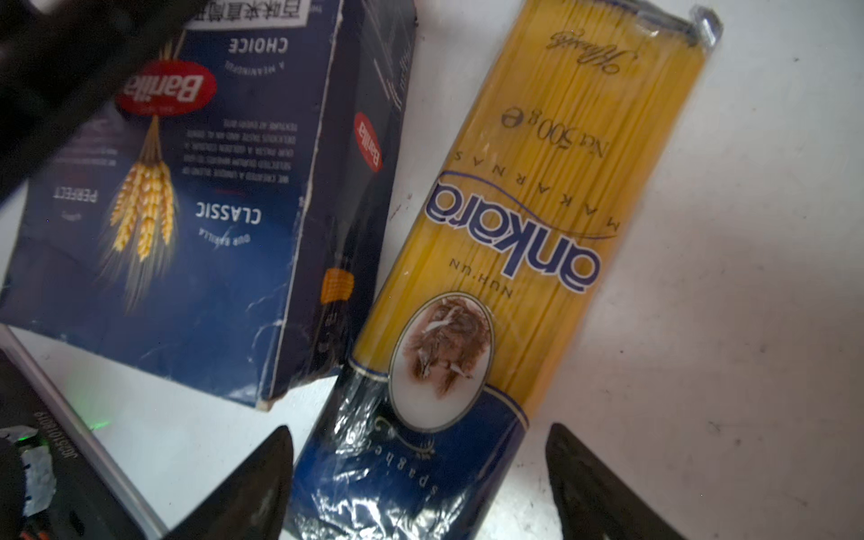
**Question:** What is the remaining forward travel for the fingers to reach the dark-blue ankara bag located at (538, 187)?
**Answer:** approximately 67 mm

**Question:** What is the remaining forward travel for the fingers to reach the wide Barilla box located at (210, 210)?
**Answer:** approximately 43 mm

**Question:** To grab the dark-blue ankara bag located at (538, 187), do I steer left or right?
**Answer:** right

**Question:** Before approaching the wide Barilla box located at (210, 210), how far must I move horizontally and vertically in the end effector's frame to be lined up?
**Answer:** left: 75 mm, then up: 57 mm

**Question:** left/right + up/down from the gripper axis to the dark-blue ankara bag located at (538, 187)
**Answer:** right: 50 mm, then up: 60 mm

